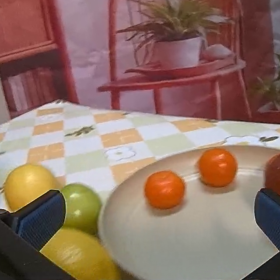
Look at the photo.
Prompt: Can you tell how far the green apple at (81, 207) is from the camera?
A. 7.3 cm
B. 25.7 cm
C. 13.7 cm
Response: B. 25.7 cm

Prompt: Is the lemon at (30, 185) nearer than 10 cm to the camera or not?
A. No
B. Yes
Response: A. No

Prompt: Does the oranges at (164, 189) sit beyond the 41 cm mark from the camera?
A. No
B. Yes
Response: A. No

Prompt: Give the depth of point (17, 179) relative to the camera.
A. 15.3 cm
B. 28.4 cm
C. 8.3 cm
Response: B. 28.4 cm

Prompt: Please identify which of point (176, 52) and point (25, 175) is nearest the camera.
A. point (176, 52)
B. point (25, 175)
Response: B. point (25, 175)

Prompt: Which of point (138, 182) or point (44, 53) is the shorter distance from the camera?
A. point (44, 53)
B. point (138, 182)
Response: B. point (138, 182)

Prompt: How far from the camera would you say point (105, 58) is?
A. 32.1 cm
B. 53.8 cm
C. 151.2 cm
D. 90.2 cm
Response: D. 90.2 cm

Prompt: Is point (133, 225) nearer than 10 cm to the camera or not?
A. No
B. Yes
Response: A. No

